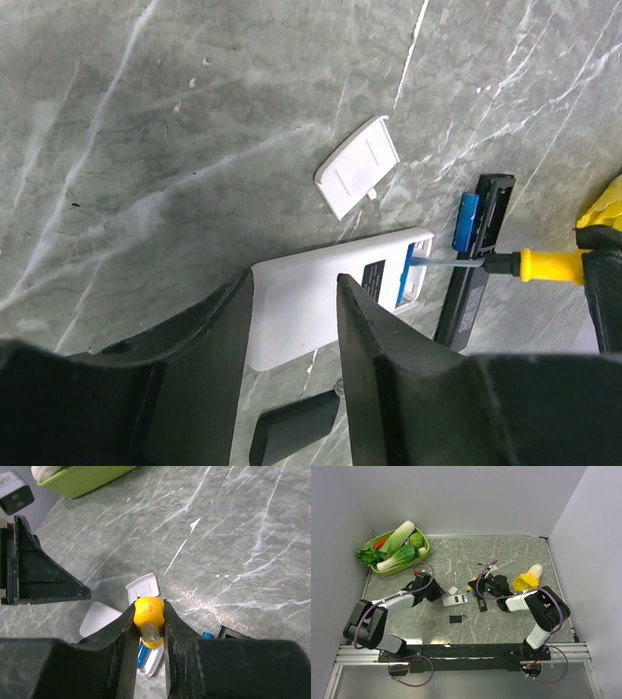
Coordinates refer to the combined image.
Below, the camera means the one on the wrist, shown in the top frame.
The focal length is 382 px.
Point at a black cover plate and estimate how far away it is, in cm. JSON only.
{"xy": [296, 427], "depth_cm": 23.7}
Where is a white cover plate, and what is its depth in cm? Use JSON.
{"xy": [357, 166], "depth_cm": 19.4}
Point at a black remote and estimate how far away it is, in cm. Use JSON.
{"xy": [465, 306], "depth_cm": 29.8}
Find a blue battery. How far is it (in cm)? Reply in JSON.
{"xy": [405, 271], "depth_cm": 23.1}
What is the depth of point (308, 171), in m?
0.18
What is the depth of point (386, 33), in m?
0.18
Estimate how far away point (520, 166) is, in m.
0.30
